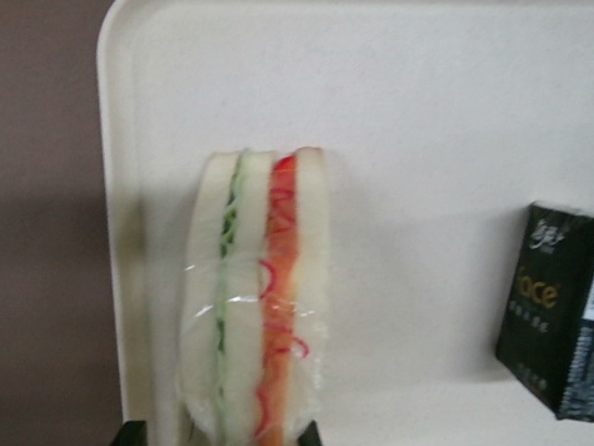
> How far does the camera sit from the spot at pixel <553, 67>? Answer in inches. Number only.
8.2
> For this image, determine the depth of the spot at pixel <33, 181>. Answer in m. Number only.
0.209
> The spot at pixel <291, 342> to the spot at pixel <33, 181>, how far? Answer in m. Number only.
0.145
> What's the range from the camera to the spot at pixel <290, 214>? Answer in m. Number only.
0.151
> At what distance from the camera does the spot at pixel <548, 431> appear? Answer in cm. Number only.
23.3
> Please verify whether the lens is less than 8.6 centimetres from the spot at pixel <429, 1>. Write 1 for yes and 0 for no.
0
